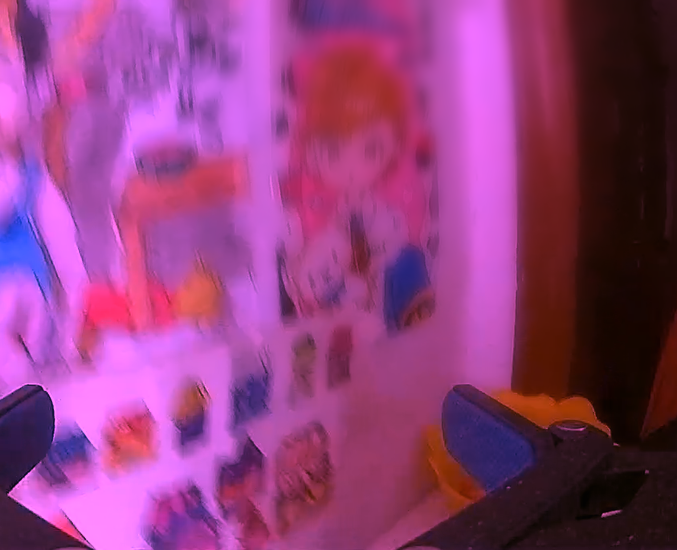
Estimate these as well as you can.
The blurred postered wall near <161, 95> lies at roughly 374 mm from the camera.
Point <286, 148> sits 471 mm from the camera.
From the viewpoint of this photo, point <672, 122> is 857 mm away.
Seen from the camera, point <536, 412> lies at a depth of 693 mm.
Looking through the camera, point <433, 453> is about 645 mm away.
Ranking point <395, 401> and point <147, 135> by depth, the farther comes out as point <395, 401>.
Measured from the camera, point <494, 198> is 706 mm away.
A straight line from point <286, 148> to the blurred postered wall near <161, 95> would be 124 mm long.
